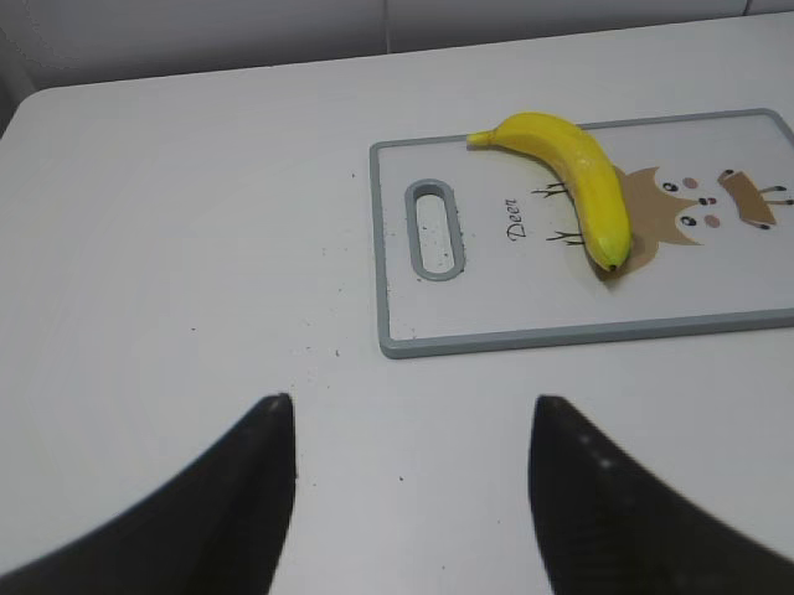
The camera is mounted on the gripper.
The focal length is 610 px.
For alignment with the banana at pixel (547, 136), would you move the gripper left or right?
Answer:
right
how far forward must the claw go to be level with the banana
Answer:
40.3 cm
